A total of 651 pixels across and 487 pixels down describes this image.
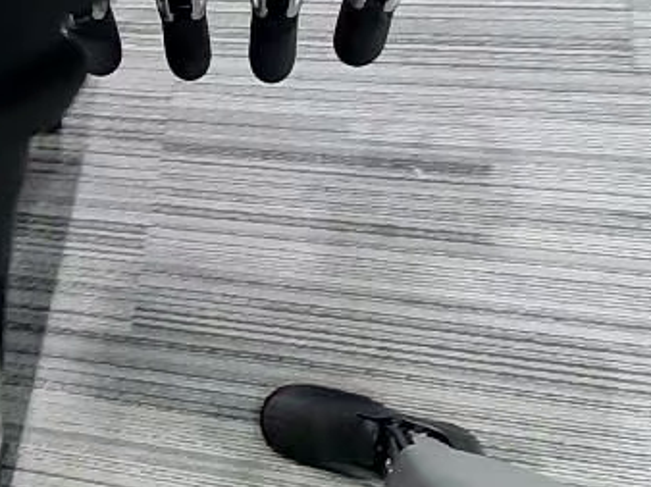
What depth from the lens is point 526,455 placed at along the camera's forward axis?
1.855 ft

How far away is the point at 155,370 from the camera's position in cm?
57.1

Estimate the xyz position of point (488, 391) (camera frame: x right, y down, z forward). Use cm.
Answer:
(13.8, 12.8, 57.6)

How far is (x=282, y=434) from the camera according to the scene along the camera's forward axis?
0.547 m

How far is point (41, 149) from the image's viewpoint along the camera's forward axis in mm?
622

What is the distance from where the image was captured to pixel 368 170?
2.046 ft

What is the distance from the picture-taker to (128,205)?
610 mm

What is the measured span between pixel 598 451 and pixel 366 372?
7.62 inches

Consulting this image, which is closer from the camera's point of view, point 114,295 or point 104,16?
point 104,16

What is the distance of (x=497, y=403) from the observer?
57.4 centimetres

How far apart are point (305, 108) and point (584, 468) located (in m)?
0.407

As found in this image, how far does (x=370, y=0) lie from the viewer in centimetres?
15.3

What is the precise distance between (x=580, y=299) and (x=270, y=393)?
0.289m

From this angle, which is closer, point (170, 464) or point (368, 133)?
point (170, 464)

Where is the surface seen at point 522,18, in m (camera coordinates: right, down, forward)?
(0.200, -0.234, 0.668)

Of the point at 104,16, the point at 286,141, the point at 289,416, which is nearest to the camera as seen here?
the point at 104,16

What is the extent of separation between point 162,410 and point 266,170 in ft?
0.842

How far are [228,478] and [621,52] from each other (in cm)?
55.9

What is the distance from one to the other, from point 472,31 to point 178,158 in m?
0.335

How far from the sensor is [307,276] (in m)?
0.596

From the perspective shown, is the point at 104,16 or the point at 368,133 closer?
the point at 104,16

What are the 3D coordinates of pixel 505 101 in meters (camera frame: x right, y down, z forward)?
(0.175, -0.143, 0.644)

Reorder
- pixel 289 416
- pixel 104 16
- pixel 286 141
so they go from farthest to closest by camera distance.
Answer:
1. pixel 286 141
2. pixel 289 416
3. pixel 104 16
